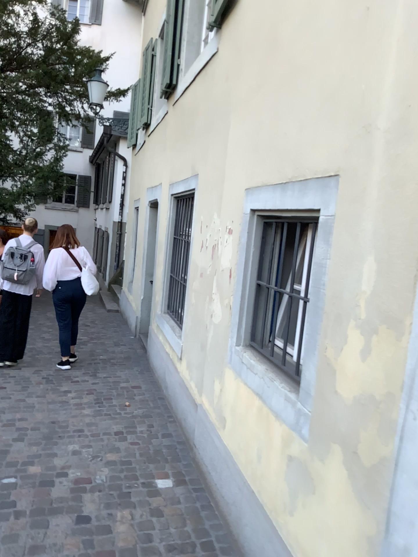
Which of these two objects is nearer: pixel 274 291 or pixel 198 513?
pixel 274 291

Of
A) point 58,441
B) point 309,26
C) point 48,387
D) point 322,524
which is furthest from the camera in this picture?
point 48,387

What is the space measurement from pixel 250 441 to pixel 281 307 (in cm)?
70

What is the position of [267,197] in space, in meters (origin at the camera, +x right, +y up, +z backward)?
(0.31, 0.38, -2.37)

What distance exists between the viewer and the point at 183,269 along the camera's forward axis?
4.53 metres

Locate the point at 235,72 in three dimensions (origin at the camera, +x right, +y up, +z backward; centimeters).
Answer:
(18, 132, -303)

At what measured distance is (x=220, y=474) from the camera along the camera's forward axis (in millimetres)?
2689

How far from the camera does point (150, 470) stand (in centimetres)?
307

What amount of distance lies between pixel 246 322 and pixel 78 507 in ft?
4.62

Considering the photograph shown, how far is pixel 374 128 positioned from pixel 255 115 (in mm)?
1251

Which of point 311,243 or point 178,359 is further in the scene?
point 178,359

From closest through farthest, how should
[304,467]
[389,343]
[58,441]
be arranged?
[389,343], [304,467], [58,441]

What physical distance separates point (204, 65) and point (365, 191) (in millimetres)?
2884

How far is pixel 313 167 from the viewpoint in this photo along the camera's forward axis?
73.2 inches

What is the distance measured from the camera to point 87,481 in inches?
114

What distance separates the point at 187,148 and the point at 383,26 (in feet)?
10.2

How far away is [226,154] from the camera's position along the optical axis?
3.09 m

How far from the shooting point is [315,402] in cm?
171

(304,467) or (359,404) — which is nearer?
(359,404)

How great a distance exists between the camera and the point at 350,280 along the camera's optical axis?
1555mm

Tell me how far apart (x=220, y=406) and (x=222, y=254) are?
39.4 inches

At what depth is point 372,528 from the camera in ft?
4.39

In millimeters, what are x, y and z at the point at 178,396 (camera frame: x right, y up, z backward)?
(-252, -1050, -3912)
